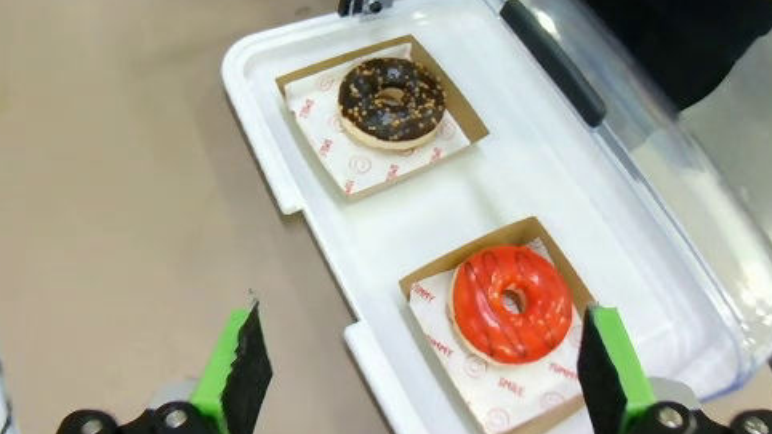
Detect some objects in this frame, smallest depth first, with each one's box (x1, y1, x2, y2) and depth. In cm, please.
red frosted donut: [452, 245, 573, 365]; 41.3 cm
chocolate donut: [338, 58, 445, 151]; 49.0 cm

